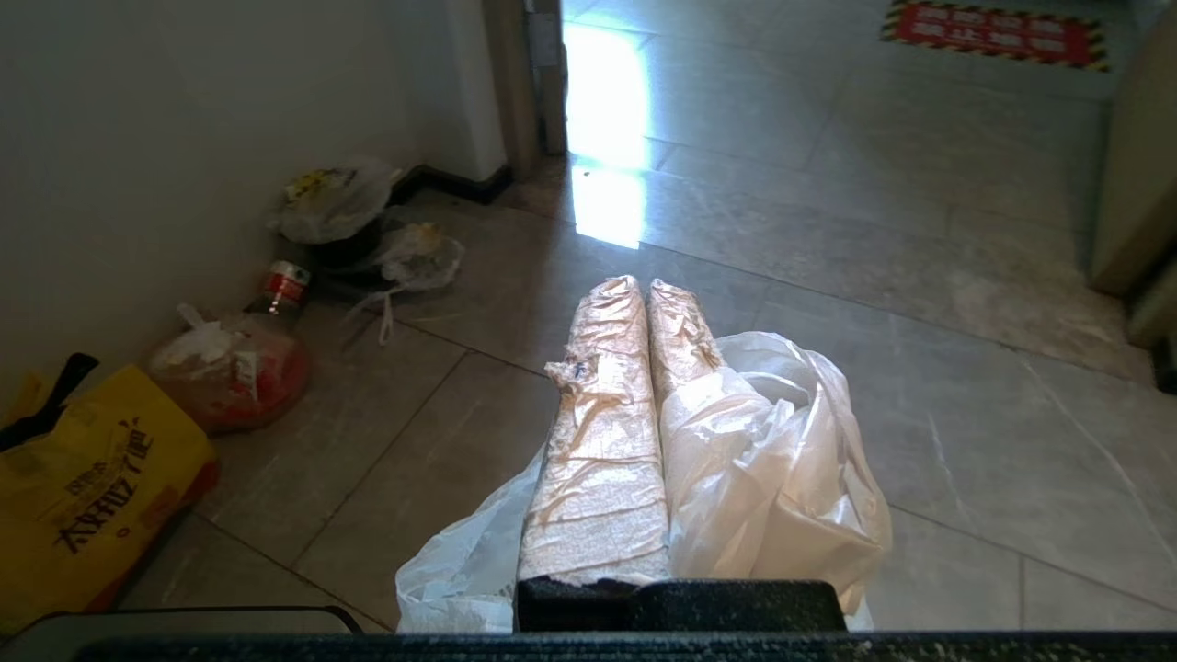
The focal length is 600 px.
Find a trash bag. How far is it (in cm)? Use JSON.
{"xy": [337, 196], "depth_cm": 99.8}
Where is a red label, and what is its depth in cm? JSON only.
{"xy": [1007, 38], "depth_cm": 183.1}
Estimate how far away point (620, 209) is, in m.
1.269
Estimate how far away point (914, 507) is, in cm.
78.8
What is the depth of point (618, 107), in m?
1.591
